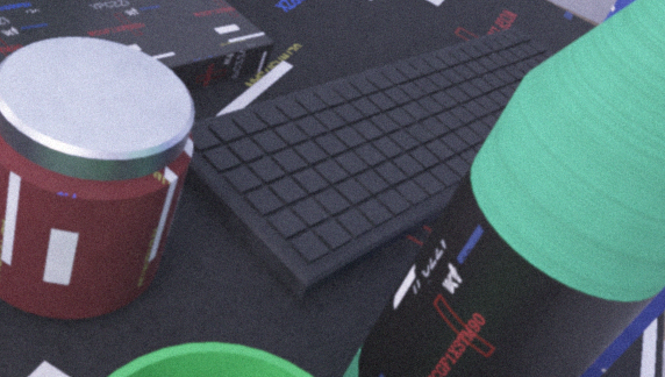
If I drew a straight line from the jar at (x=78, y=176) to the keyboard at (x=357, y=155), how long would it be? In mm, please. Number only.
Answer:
226
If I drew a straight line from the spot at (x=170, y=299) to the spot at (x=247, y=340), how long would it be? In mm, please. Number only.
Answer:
42
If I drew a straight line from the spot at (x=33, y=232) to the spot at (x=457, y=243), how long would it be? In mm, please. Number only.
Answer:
165
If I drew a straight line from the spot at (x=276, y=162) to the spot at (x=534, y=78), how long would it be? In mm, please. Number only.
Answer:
231
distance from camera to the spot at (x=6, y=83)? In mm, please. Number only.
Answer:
281
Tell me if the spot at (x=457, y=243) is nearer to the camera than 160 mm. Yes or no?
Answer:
No.
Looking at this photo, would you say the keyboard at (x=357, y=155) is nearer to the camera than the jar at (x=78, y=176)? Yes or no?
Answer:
No.
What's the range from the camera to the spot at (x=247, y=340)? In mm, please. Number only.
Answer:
358
